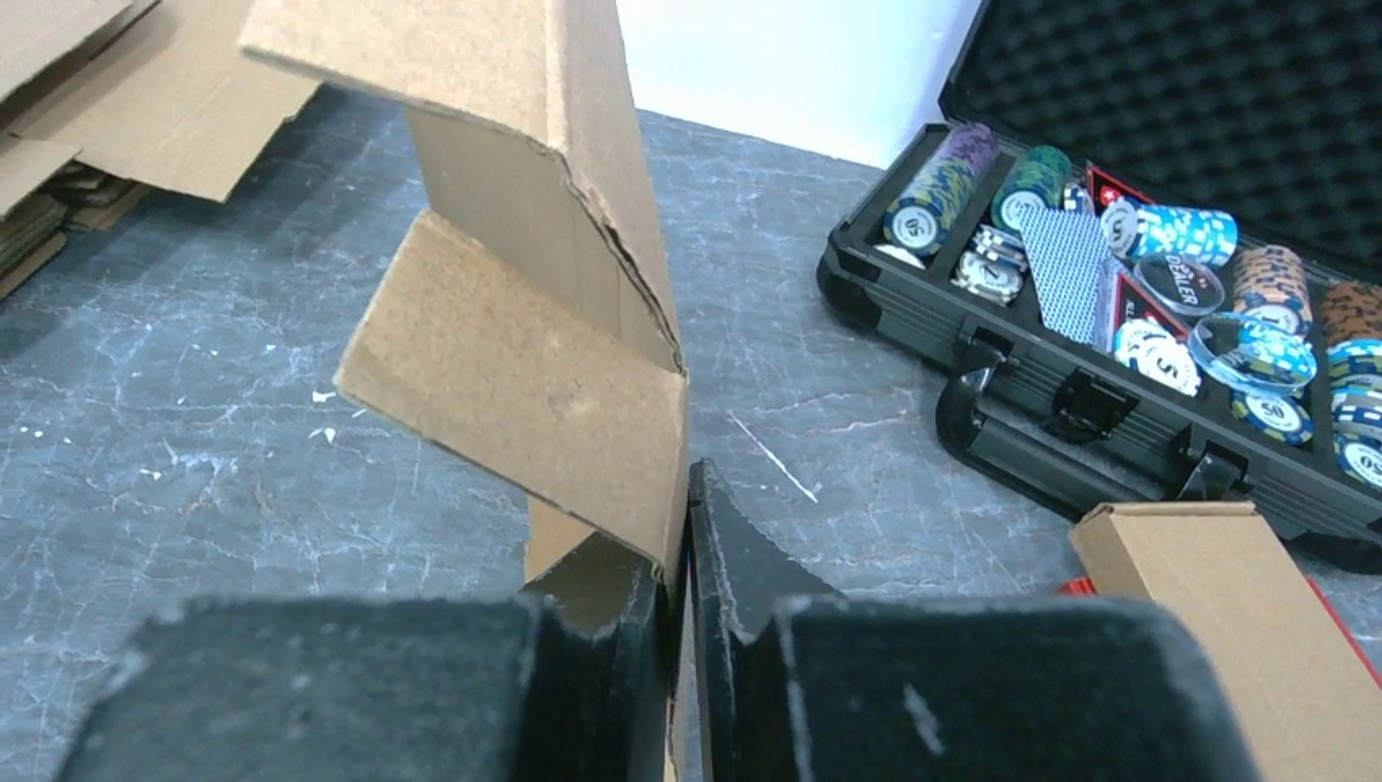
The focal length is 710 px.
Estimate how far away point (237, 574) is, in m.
0.291
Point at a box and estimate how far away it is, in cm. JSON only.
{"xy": [1187, 554], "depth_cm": 30.0}
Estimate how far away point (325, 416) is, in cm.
34.7
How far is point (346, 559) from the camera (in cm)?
30.2
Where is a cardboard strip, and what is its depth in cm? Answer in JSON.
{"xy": [476, 362], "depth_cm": 8.2}
